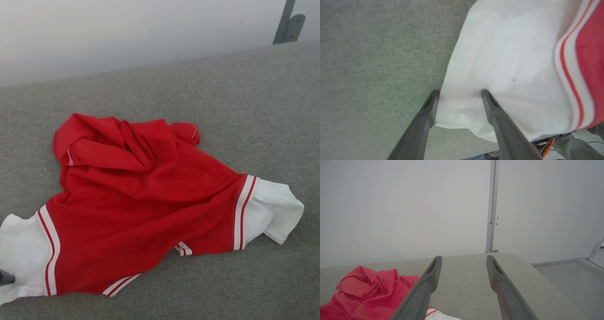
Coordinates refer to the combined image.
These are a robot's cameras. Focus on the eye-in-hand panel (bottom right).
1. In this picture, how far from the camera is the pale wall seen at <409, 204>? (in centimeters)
It's about 54.4 cm away.
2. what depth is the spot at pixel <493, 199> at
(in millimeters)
653 mm, roughly.
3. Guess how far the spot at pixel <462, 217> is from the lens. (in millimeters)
Roughly 609 mm from the viewpoint.
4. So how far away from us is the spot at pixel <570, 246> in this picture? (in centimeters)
Roughly 90.9 cm from the viewpoint.
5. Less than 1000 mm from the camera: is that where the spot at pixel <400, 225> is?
yes
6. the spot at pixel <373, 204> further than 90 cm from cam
no
